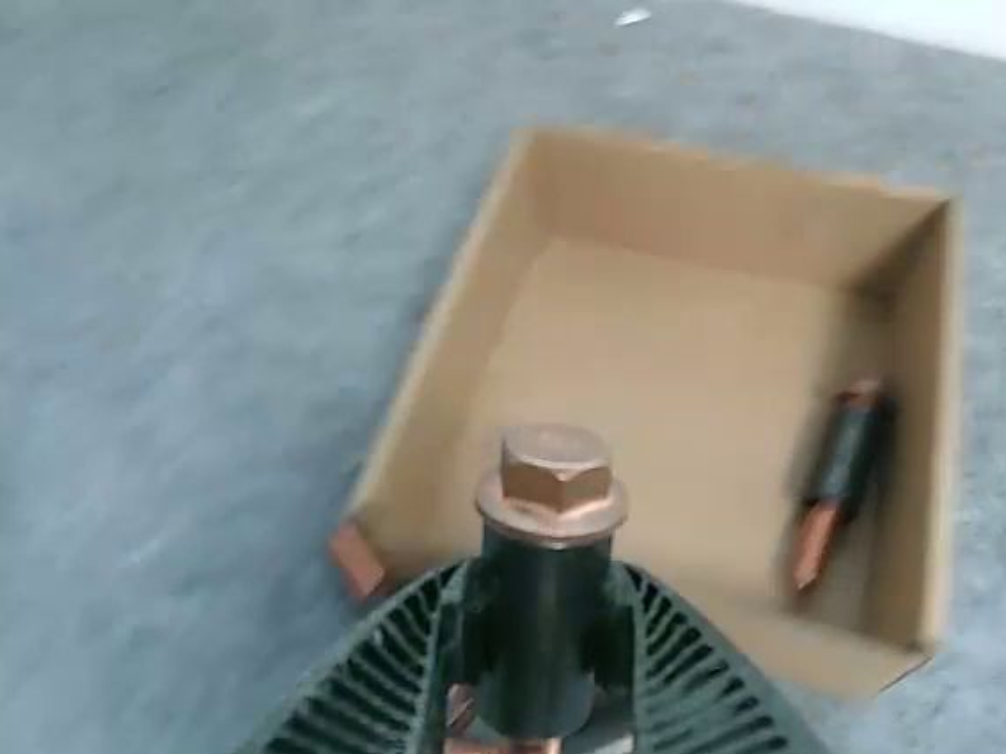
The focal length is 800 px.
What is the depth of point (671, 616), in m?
0.11
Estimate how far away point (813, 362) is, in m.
0.29
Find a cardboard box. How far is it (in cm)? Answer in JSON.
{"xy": [669, 300], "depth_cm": 30.4}
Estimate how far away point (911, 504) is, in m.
0.22
